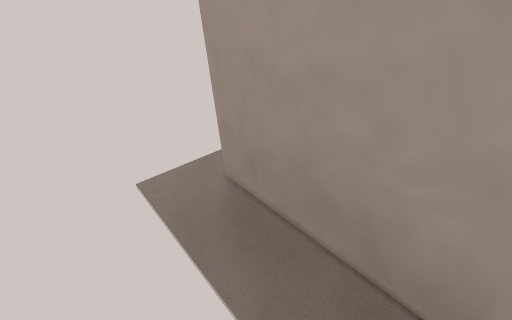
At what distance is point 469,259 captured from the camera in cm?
119.7

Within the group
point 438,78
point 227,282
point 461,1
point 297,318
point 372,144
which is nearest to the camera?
point 461,1

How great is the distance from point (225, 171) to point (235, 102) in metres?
0.88

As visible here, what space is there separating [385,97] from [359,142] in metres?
0.27

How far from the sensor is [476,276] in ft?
3.94

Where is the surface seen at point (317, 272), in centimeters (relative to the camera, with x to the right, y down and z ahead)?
(40.0, 73.1, 182.4)

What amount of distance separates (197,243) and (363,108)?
151.3 centimetres

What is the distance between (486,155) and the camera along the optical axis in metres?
1.01

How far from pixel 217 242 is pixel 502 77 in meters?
1.85

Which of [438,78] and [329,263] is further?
[329,263]

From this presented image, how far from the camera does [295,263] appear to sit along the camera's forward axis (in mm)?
1897

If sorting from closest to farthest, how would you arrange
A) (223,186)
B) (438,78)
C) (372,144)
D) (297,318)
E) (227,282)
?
1. (438,78)
2. (372,144)
3. (297,318)
4. (227,282)
5. (223,186)

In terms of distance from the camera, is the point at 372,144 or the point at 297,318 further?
the point at 297,318

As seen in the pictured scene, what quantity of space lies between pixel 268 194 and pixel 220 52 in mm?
1188

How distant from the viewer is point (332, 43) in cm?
133.7

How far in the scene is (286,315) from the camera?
1.60 meters

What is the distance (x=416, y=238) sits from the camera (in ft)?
4.49

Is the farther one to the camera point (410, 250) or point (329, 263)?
point (329, 263)

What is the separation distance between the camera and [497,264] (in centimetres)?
111.5

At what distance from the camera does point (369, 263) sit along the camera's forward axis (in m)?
1.69

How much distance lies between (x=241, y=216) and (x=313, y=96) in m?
1.22

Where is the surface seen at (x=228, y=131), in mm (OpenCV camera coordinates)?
(-245, -254, 2504)

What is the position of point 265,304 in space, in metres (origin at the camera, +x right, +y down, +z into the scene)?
(0.056, 0.856, 1.663)
